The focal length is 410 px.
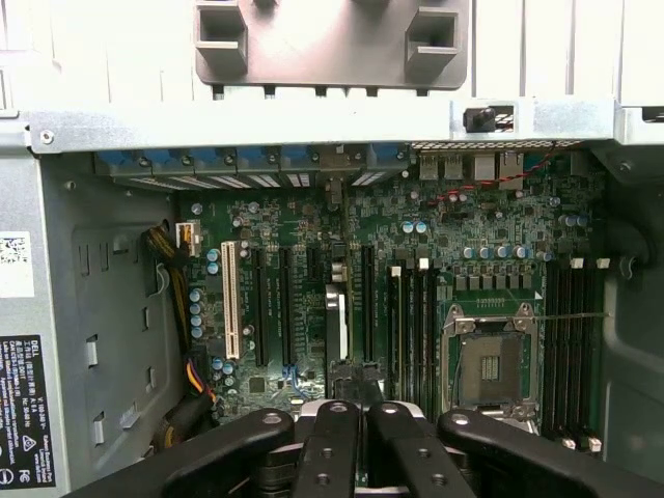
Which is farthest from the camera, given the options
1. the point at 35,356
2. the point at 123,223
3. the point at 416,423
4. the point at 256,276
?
the point at 256,276

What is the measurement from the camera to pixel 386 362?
1.036 ft

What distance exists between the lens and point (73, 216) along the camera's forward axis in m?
0.18

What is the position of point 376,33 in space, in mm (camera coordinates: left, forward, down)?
(-35, 311, -169)

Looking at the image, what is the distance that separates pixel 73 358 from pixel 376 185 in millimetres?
218

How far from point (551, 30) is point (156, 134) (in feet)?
1.06

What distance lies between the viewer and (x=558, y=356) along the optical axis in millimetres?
320

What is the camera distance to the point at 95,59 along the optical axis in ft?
1.01

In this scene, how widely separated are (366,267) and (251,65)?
0.579 ft

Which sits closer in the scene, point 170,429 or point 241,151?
point 241,151

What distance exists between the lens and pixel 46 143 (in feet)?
0.49

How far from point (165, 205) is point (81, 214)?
10.3 cm

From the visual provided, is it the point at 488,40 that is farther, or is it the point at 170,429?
the point at 488,40

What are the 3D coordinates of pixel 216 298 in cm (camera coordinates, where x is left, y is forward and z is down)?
(8.6, 30.7, 3.3)

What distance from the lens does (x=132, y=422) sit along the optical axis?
0.741 feet

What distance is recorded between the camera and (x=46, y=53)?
30.6 cm

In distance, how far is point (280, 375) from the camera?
12.38 inches

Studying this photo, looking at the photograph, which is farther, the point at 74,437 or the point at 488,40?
the point at 488,40

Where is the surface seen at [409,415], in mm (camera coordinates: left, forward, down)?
(-21, 108, 43)

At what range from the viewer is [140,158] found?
18.9 centimetres

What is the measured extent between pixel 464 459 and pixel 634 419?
0.28 m

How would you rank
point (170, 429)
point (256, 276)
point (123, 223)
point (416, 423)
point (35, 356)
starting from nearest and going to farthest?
point (416, 423) < point (35, 356) < point (123, 223) < point (170, 429) < point (256, 276)

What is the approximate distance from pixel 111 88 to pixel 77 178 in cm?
17.1
